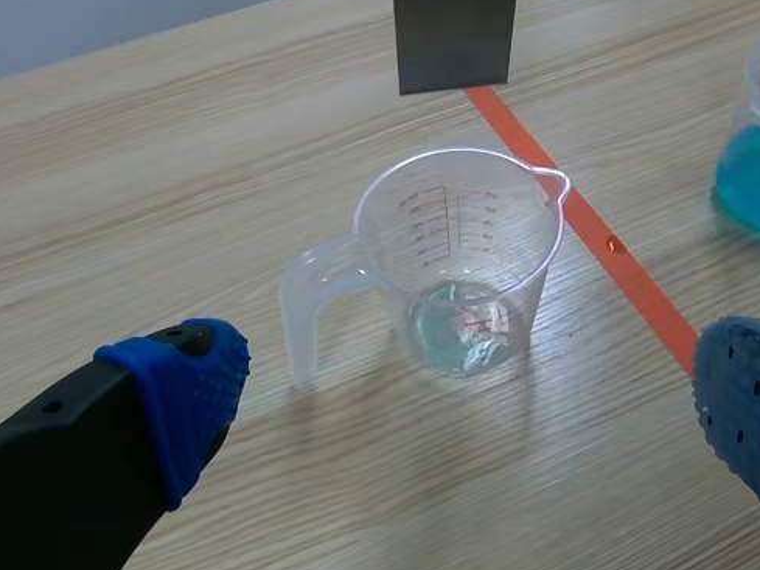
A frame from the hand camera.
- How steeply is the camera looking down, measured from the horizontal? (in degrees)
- Around 53 deg
